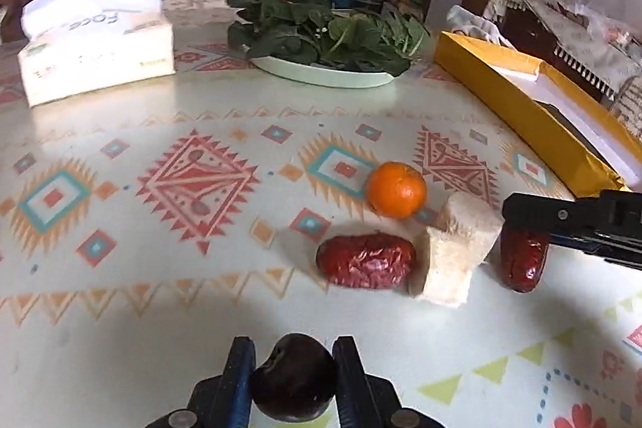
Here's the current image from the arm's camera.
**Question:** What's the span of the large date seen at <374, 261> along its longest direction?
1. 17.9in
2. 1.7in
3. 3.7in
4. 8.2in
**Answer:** 2

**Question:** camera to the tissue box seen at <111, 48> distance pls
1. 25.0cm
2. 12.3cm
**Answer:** 1

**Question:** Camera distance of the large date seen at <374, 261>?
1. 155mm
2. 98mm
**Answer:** 1

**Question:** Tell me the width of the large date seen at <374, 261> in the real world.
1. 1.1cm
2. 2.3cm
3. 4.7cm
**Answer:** 2

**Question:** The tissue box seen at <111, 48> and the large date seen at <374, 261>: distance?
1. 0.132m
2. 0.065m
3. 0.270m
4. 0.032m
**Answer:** 3

